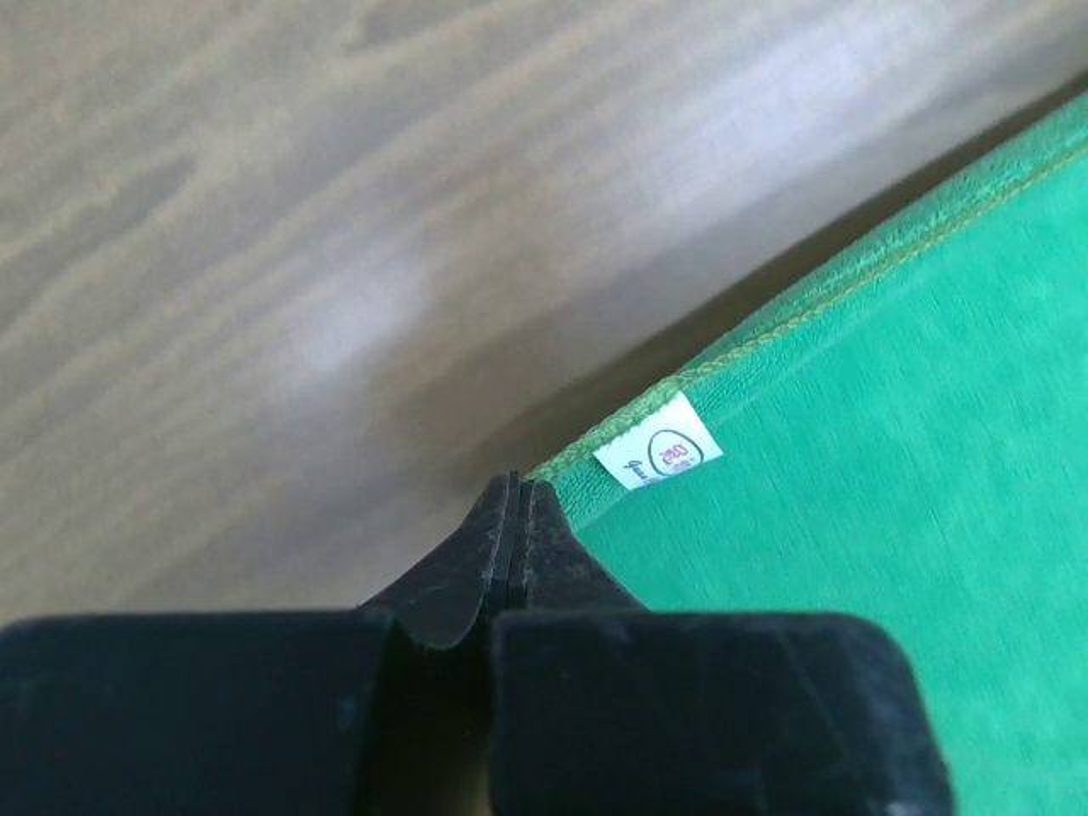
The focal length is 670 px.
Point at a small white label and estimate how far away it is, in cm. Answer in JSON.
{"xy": [670, 442], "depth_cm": 15.5}
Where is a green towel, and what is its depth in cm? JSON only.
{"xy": [893, 415], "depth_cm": 20.6}
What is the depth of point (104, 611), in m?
0.191
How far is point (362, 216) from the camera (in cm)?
17.7
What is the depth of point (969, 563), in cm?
22.0
